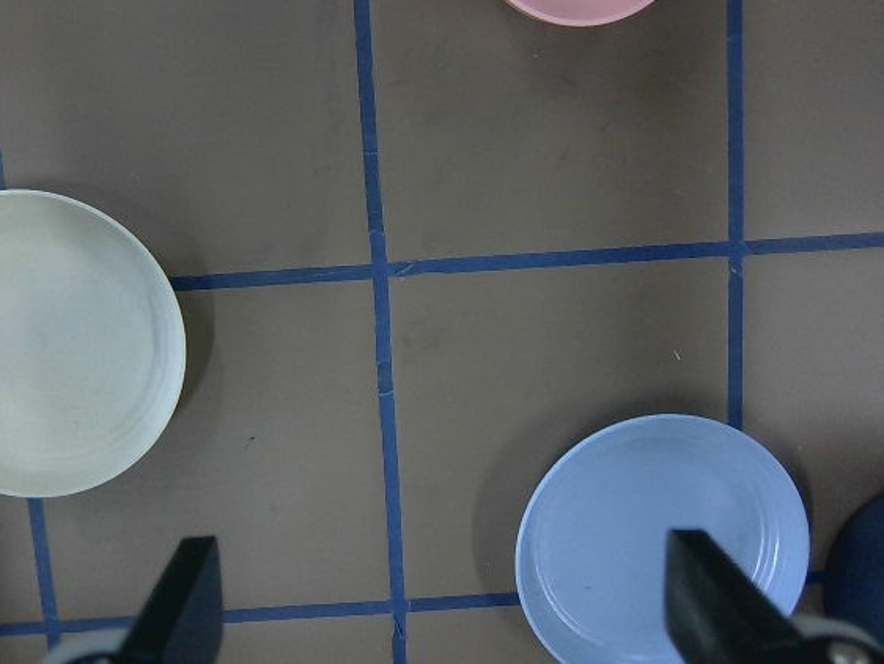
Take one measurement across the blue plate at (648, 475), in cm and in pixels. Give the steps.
Real size ≈ 19.8 cm
Opposite edges: (520, 599), (789, 479)
Size in pixels = √((789 − 520)² + (599 − 479)²) = 295 px
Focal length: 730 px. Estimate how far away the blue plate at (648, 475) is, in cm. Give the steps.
Distance from the camera = focal length × real size ÷ size in pixels = 730 × 19.8 ÷ 295 = 49.0 cm
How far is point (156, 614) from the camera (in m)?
0.12
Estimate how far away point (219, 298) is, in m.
0.49
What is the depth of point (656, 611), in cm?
51.6
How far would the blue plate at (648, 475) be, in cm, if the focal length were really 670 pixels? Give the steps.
Distance from the camera = focal length × real size ÷ size in pixels = 670 × 19.8 ÷ 295 = 45.0 cm
